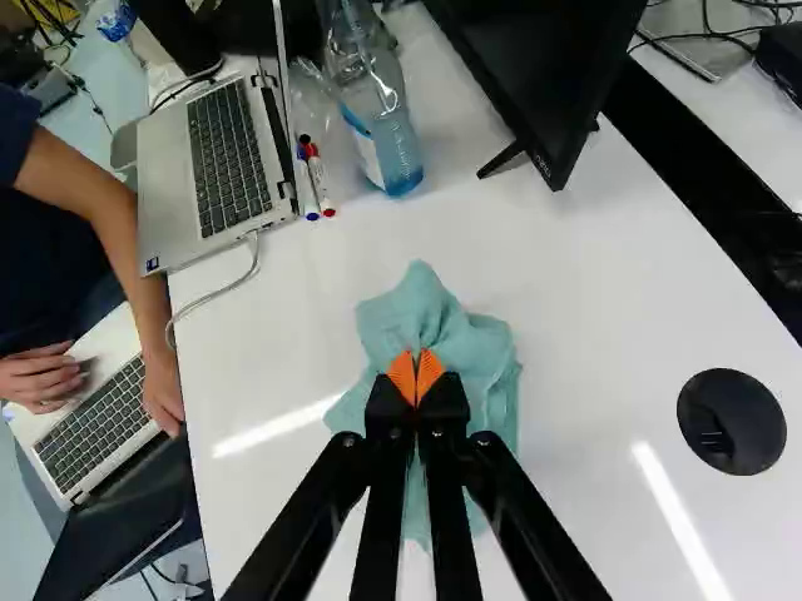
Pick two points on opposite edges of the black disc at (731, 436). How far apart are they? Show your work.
Real size ≈ 8.9 cm
Edges: (731, 369), (731, 475)
Size in the image = 475 − 369 = 106 px
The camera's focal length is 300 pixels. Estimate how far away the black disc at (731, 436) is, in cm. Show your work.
Depth = focal length × real size ÷ size in the image = 300 × 8.9 ÷ 106 = 25.2 cm
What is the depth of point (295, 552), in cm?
8.5
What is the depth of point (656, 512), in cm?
24.0
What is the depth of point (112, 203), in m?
0.44
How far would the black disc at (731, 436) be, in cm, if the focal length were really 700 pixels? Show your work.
Depth = focal length × real size ÷ size in the image = 700 × 8.9 ÷ 106 = 58.8 cm
